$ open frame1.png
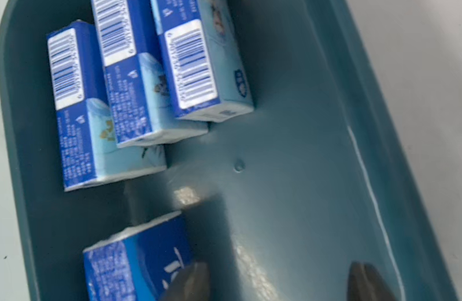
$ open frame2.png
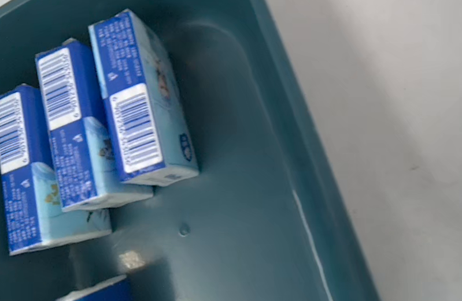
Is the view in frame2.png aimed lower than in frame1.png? No
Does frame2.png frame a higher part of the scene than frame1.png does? Yes
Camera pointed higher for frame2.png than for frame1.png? Yes
